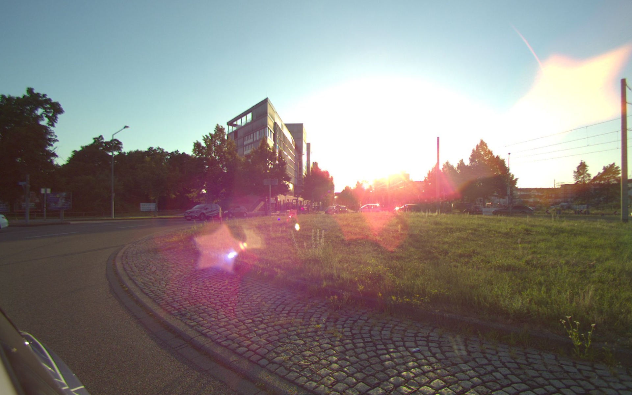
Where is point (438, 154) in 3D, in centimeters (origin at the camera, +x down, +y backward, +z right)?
(-455, -3662, 1417)

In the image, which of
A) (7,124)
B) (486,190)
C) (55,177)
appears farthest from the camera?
(486,190)

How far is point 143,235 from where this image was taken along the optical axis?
15756 millimetres

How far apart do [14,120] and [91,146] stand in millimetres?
26379

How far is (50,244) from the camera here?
12656mm

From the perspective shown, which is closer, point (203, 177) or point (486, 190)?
point (203, 177)

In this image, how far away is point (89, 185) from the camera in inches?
1950

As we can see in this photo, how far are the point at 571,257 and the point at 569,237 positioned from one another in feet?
13.0

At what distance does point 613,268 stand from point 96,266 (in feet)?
33.7

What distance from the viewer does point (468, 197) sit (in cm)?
7757

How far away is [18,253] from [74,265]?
3.93 meters

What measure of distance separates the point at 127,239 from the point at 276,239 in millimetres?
7809

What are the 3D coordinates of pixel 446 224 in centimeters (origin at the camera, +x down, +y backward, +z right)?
(123, -1468, 604)

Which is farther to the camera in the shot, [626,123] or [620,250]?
[626,123]

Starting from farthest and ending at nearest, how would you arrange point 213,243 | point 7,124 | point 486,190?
1. point 486,190
2. point 7,124
3. point 213,243

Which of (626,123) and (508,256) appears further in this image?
(626,123)

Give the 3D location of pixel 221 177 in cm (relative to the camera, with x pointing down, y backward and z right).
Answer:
(-264, -4691, -1287)

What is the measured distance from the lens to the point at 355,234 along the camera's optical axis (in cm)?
1166

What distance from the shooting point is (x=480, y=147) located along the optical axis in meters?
68.9

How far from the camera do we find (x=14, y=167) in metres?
43.3

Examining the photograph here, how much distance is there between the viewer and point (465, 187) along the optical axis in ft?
230

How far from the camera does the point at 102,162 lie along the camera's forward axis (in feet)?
213

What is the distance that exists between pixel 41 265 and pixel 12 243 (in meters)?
7.81
